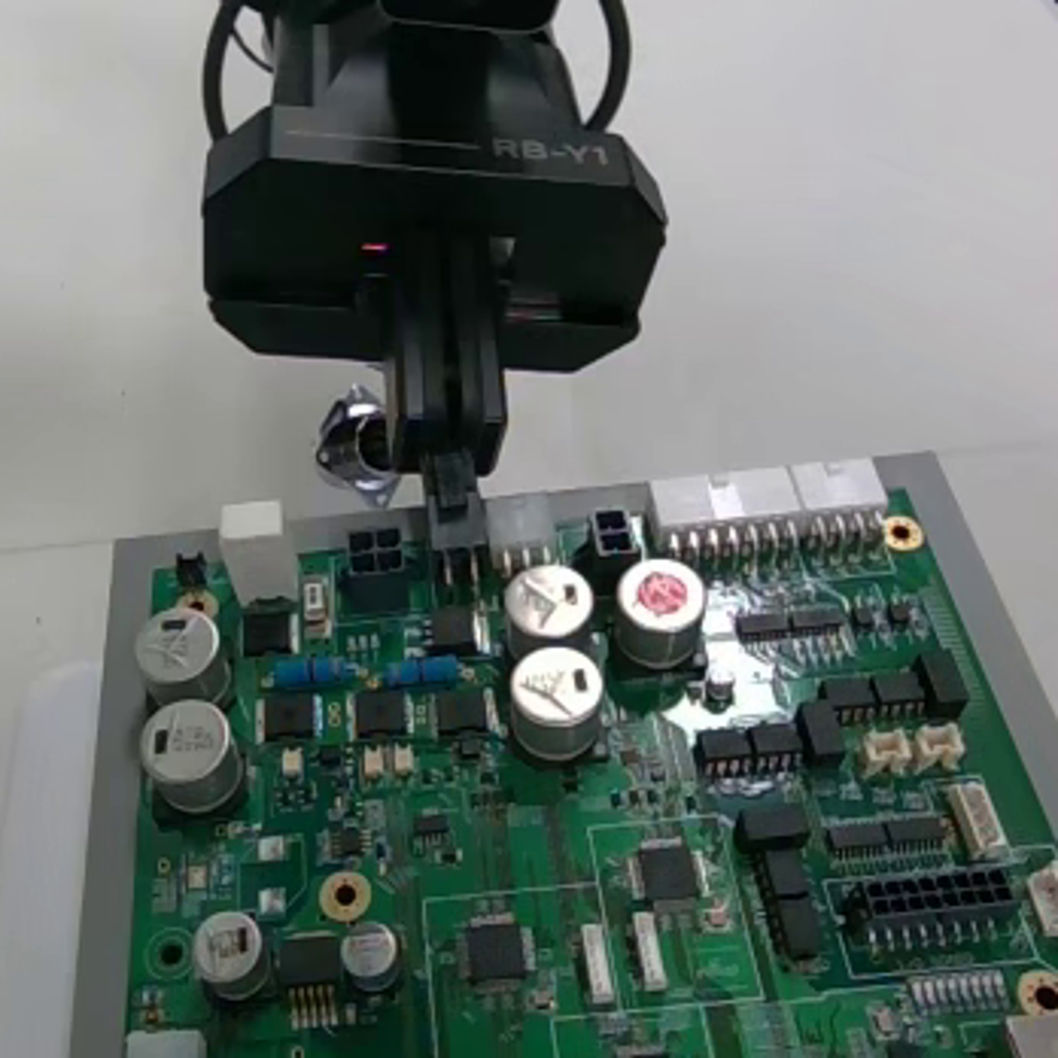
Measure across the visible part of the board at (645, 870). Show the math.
Actual size ≈ 17.1 cm
Endpoints: (131, 918), (1054, 833)
Size in the image = √((1054 - 131)² + (918 - 833)²) = 927 px
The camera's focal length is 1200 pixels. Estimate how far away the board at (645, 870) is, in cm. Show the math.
Distance from the camera = focal length · actual size / size in the image = 1200 · 17.1 / 927 = 22.1 cm
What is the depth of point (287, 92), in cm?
32.5
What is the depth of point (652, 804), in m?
0.228
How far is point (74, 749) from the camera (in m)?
0.289
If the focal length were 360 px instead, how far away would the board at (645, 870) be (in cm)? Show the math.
Distance from the camera = focal length · actual size / size in the image = 360 · 17.1 / 927 = 6.6 cm
